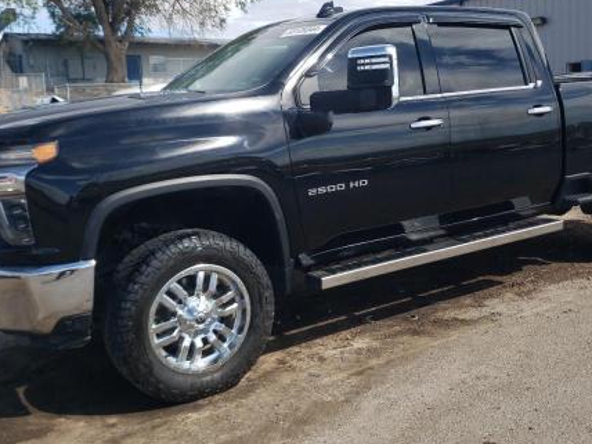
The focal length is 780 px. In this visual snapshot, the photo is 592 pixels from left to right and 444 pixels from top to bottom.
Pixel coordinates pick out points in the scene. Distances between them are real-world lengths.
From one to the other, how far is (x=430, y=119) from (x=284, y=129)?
1.09m

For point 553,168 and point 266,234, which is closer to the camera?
point 266,234

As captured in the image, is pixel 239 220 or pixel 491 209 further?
pixel 491 209

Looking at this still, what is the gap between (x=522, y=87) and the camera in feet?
18.0

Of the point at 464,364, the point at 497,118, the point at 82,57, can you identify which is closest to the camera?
the point at 464,364

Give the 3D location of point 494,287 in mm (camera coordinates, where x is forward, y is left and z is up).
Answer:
(5847, -1505, -493)

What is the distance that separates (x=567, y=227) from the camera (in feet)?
25.8

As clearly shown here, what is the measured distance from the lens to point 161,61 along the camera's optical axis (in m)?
44.0

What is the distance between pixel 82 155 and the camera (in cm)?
368

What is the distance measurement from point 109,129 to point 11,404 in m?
1.63

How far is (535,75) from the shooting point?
5597 millimetres

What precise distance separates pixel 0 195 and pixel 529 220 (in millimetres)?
3630

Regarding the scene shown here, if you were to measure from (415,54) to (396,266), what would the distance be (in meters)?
1.39

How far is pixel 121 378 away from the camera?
178 inches

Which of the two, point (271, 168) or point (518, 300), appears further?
point (518, 300)

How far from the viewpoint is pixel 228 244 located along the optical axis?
405 centimetres

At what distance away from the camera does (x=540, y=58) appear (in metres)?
5.68

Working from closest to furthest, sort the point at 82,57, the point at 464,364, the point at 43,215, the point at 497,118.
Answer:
the point at 43,215, the point at 464,364, the point at 497,118, the point at 82,57

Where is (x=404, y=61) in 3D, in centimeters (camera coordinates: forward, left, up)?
(489, -69, 102)

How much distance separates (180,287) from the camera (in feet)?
13.0

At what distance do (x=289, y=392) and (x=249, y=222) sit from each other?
0.96 m

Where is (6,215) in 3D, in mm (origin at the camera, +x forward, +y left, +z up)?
(3662, 1344, 33)

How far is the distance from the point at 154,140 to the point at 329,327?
1946mm
